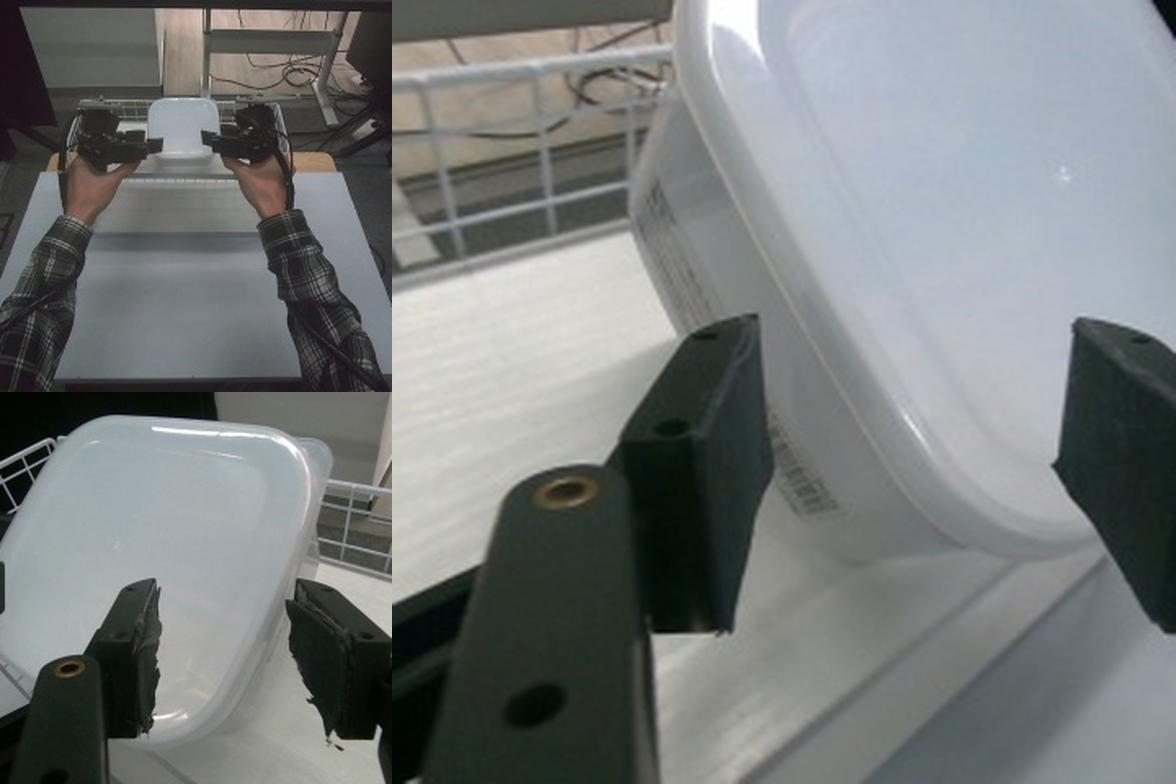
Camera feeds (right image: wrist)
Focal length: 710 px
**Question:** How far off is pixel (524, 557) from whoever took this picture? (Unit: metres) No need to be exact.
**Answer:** 0.07 m.

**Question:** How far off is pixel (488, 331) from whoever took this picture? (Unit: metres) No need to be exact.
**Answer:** 0.19 m.

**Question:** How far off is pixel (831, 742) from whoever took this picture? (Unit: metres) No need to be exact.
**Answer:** 0.30 m.

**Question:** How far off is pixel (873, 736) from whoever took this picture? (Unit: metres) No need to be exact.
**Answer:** 0.31 m.

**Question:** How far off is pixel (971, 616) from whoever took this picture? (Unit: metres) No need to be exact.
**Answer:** 0.35 m.

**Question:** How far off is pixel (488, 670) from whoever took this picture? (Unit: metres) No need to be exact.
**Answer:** 0.06 m.

